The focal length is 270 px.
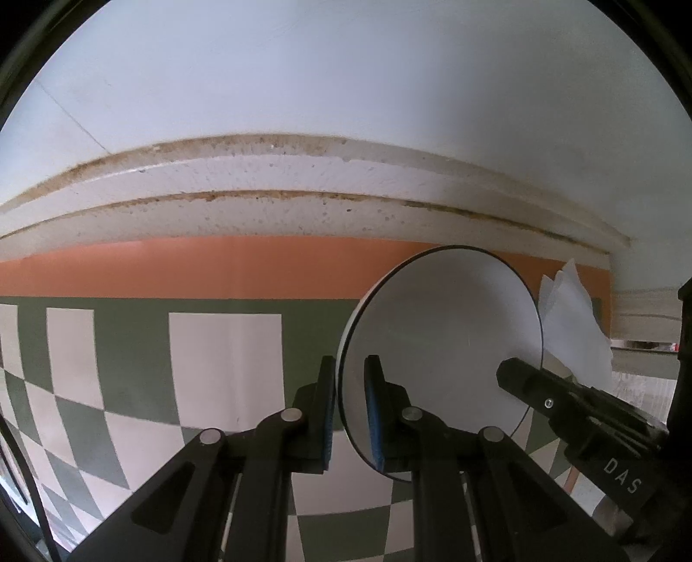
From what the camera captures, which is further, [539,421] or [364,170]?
[539,421]

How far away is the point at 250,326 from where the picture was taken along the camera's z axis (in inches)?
6.39

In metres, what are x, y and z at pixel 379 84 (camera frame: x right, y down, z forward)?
(0.013, -0.086, 0.086)

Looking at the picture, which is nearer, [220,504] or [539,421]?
[220,504]

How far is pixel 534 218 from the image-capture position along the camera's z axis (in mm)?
201

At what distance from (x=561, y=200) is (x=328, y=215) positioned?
0.204 metres

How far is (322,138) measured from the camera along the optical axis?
0.128m

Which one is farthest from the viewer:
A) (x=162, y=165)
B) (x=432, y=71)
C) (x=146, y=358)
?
(x=146, y=358)

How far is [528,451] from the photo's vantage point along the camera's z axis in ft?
0.676

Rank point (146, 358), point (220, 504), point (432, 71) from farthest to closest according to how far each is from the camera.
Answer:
1. point (146, 358)
2. point (432, 71)
3. point (220, 504)

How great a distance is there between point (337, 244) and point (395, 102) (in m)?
0.099

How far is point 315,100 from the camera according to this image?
0.097 meters

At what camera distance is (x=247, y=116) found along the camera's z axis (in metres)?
0.103

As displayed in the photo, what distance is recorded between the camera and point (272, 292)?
6.55 inches

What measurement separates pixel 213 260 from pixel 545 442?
38.1 cm

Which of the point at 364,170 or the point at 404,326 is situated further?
the point at 364,170

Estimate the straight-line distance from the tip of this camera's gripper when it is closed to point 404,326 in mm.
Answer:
33

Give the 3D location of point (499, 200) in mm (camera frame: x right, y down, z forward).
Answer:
(120, -73, 179)

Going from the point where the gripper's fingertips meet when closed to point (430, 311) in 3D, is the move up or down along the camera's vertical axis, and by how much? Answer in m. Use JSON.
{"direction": "up", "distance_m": 0.025}

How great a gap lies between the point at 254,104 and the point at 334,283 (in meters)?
0.118

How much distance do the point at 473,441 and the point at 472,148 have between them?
149 millimetres

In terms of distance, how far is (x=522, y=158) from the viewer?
0.128 meters

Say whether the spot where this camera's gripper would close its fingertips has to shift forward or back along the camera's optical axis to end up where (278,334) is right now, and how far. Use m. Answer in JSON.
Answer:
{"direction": "forward", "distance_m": 0.035}

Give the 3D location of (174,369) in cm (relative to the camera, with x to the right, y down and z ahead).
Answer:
(-12.1, 5.3, 14.9)

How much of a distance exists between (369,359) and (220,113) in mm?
136

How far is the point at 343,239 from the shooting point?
0.177 metres

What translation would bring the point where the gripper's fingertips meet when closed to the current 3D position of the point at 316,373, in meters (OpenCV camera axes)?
(-0.021, 0.019, 0.039)
